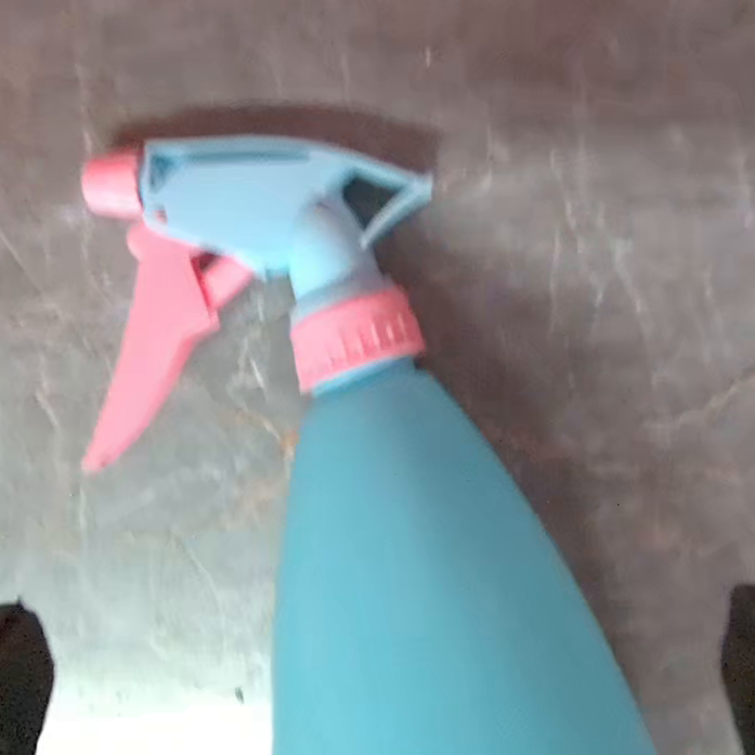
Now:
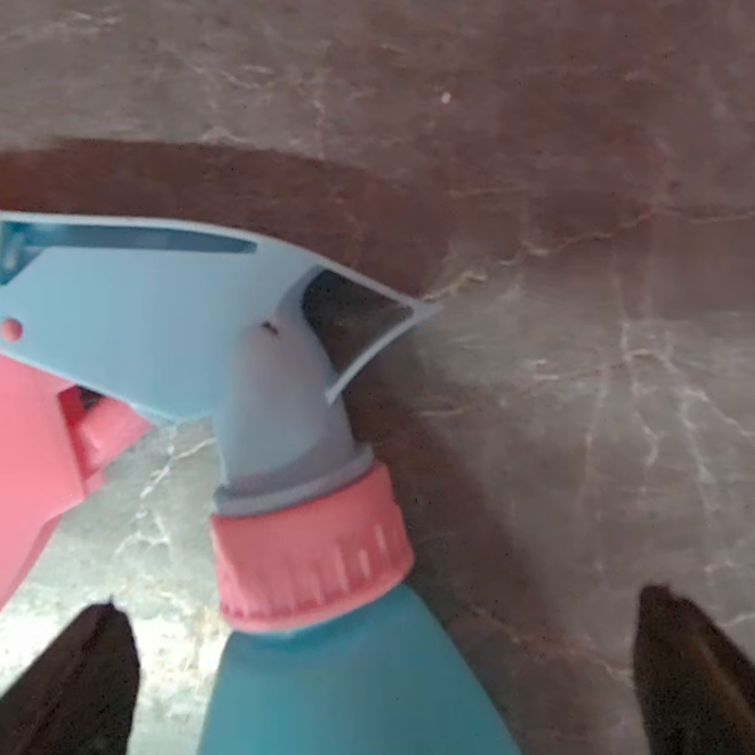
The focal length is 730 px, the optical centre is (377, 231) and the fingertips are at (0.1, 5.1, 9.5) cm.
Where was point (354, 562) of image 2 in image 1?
[384, 331]
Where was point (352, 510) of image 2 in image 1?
[380, 303]
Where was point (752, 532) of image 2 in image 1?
[682, 349]
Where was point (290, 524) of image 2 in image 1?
[340, 313]
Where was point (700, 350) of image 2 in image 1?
[623, 215]
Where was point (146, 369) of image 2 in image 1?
[244, 232]
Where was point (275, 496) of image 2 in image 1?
[329, 299]
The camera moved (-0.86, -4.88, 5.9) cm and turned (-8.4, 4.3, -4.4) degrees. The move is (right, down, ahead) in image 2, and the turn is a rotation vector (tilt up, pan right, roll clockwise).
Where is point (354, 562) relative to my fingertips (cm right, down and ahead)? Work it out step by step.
In image 1: (384, 331)
Lens distortion: small
Without the rotation = (384, 331) rotated by (8.4, -4.3, 4.4) degrees = (326, 222)
Disparity in y = 222 - 562 = -340 px
Pixels from centre = 222 - 231 = -9 px
Depth = (focal length * move down - pixels from centre * move ahead) / disparity = (730 * (-4.88) - (-9) * 5.9) / (-340) = (-3562.4 - (-53.1)) / (-340) = -3509.3 / (-340) = 10.3 cm
Right of the camera: about -0.3 cm
Down from the camera: about 4.4 cm
From the fingertips = (right, down, depth) - fingertips = (-0.3, 4.4, 10.3) - (0.1, 5.1, 9.5) = (-0.4, -0.7, 0.8) cm
Between the fingers? maybe
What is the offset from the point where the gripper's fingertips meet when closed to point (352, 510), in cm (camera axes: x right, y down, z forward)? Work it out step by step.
In image 1: (380, 303)
Lens distortion: small
Without the rotation = (380, 303) rotated by (8.4, -4.3, 4.4) degrees = (324, 194)
Disparity in y = 194 - 510 = -316 px
Pixels from centre = 194 - 231 = -37 px
Depth = (focal length * move down - pixels from centre * move ahead) / disparity = (730 * (-4.88) - (-37) * 5.9) / (-316) = (-3562.4 - (-218.3)) / (-316) = -3344.1 / (-316) = 10.6 cm
Right of the camera: about -0.4 cm
Down from the camera: about 3.8 cm
From the fingertips = (right, down, depth) - fingertips = (-0.4, 3.8, 10.6) - (0.1, 5.1, 9.5) = (-0.5, -1.3, 1.1) cm
Between the fingers? no
